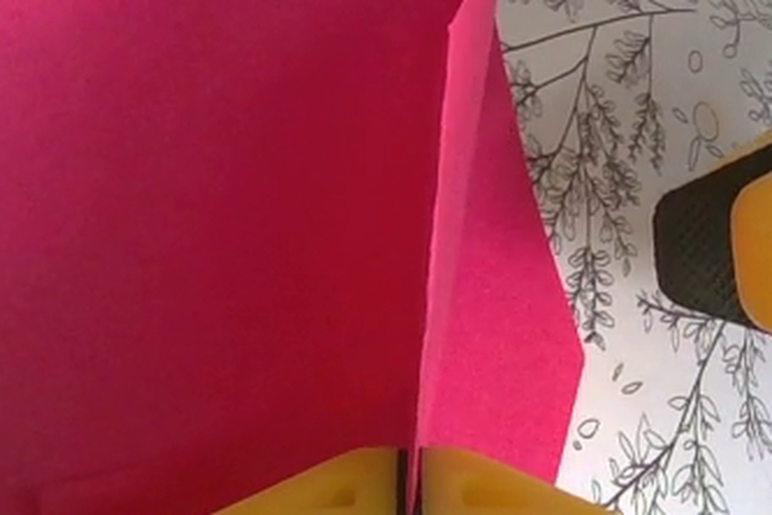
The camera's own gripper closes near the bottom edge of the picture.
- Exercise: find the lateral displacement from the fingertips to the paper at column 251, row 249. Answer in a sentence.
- My estimate is 0.8 inches left.
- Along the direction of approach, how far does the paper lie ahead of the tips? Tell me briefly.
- The paper: 1.2 inches.
